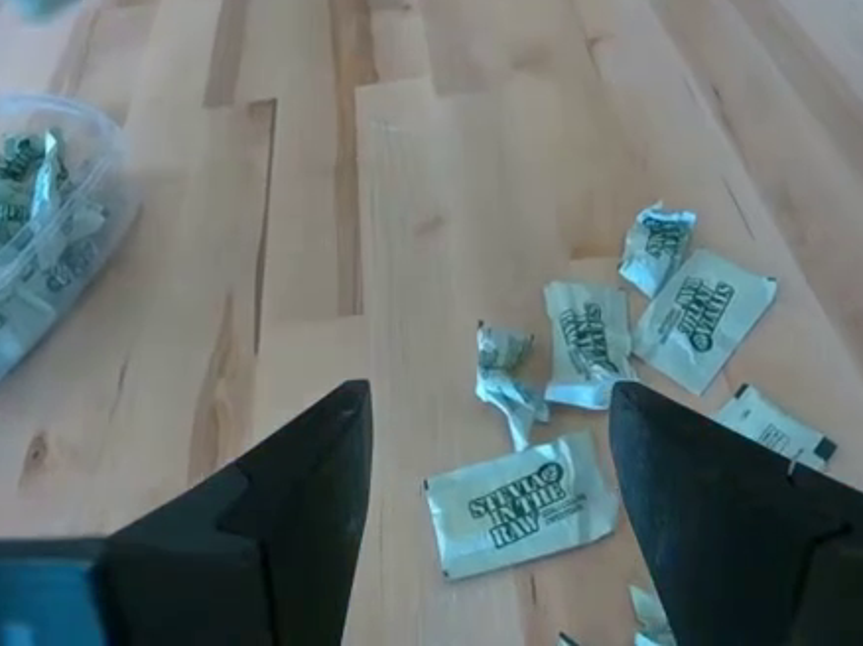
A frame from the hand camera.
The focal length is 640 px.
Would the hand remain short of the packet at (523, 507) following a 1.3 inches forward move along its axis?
Yes.
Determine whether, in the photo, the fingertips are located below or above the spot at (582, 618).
Above.
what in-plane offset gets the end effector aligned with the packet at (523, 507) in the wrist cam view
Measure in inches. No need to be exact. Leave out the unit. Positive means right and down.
(1, 3)
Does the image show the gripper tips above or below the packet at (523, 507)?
Above.
